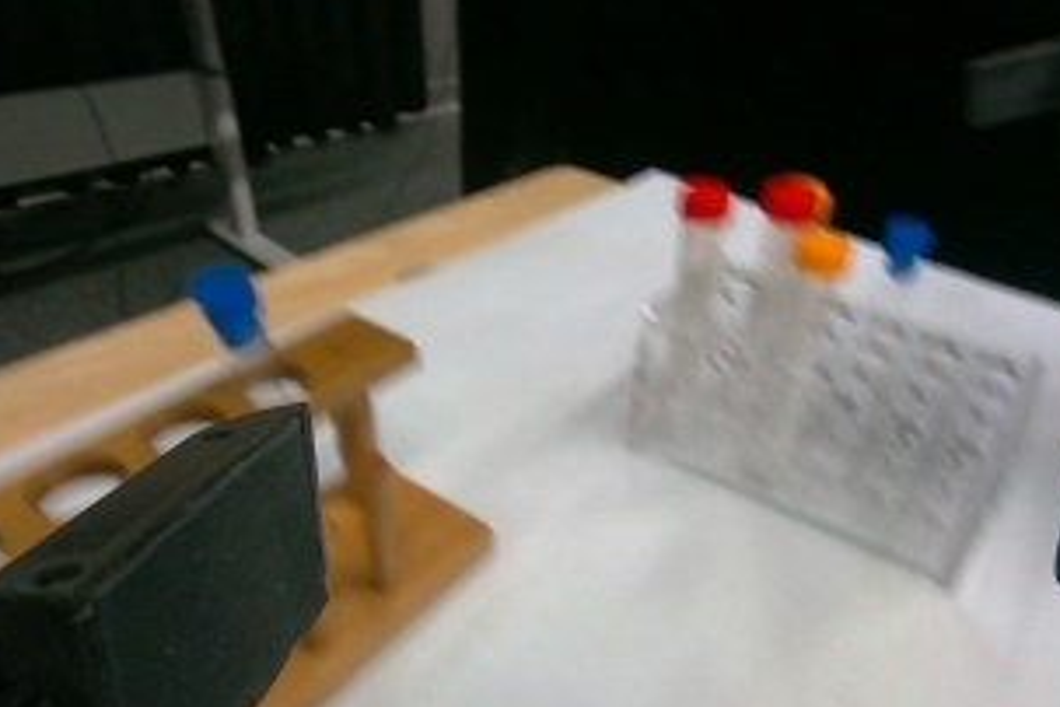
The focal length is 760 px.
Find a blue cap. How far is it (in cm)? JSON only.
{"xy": [218, 285], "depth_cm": 21.0}
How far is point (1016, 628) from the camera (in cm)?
29.6
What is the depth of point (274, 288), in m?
0.486
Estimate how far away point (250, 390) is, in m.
0.230
